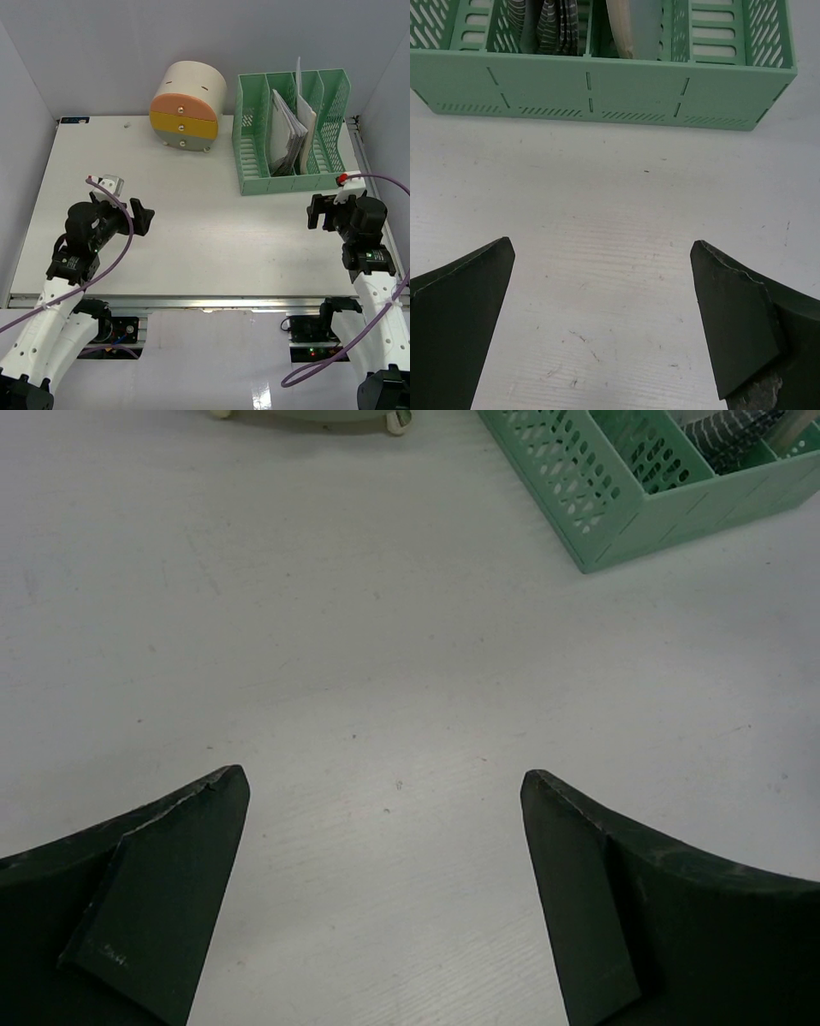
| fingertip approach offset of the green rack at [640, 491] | 28.9 cm. |
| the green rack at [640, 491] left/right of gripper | Right. |
